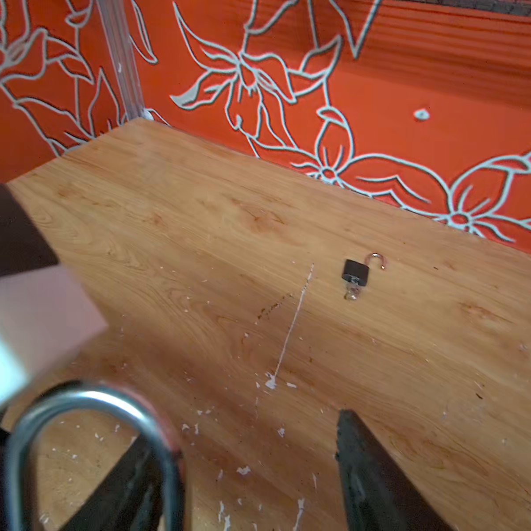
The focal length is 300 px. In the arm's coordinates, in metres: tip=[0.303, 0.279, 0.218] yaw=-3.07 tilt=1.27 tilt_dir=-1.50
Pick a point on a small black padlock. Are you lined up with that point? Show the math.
Small black padlock: at (356, 271)
Going straight down, the gripper lands at: (252, 522)
Offset right in the picture ≈ 0.141 m
Offset up in the picture ≈ 0.241 m
Picture right, in the arm's axes = (cos(yaw), sin(yaw)) = (cos(-3.07), sin(-3.07)) = (-0.997, -0.072)
Picture up, in the arm's axes = (-sin(yaw), cos(yaw)) = (0.072, -0.997)
Move = offset right × picture right + offset up × picture up = 0.141 × (-0.997, -0.072) + 0.241 × (0.072, -0.997) = (-0.123, -0.250) m
New position = tip + move = (0.303, 0.279) + (-0.123, -0.250) = (0.180, 0.029) m
Length of the move = √((-0.123)² + (-0.250)²) = 0.279 m
Lined up (within 0.02 m)? 0.279 ≥ 0.02, so no
